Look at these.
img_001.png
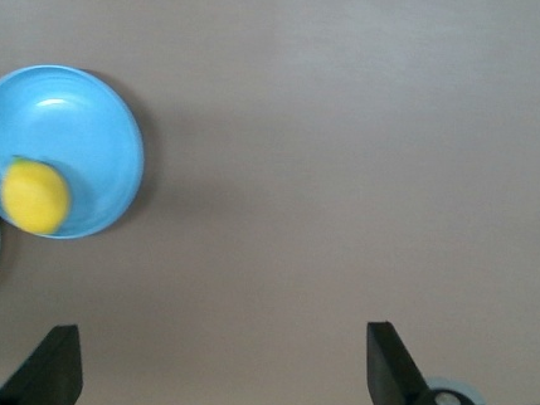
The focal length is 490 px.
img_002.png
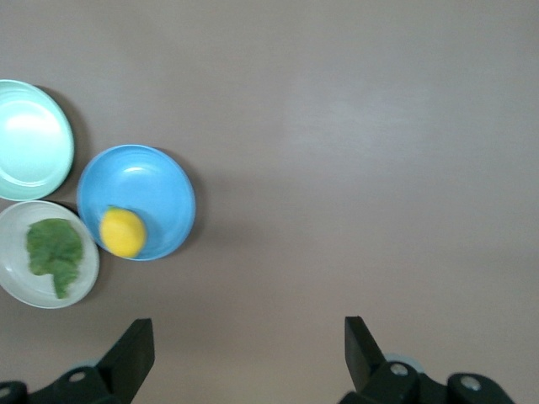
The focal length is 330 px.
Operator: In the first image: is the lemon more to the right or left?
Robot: Left
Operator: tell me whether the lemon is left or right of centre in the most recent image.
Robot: Left
